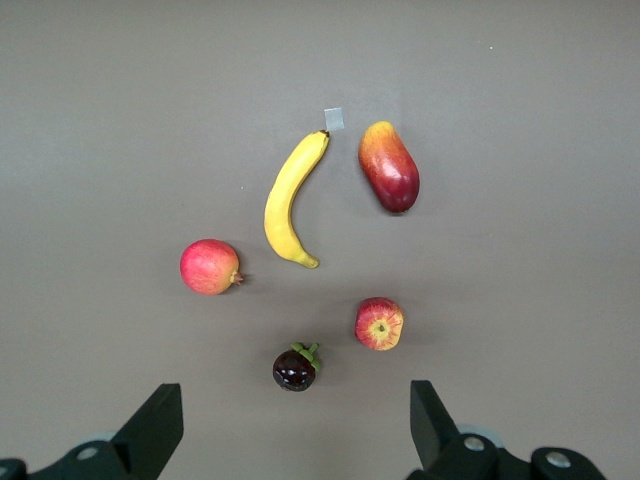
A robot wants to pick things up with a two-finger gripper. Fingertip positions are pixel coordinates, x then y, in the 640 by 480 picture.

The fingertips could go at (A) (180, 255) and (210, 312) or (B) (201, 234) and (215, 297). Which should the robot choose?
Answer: B

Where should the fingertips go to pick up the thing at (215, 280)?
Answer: [[195, 237], [226, 294]]

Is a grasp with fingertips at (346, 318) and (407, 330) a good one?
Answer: Yes

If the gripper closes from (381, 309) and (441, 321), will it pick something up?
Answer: No

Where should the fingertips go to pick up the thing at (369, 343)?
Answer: [[346, 327], [409, 314]]

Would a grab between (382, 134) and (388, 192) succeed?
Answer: No

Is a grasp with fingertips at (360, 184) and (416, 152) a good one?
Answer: Yes

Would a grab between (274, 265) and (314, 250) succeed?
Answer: No

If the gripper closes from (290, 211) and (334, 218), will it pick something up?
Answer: No

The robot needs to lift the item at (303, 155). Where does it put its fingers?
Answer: [[263, 197], [304, 200]]

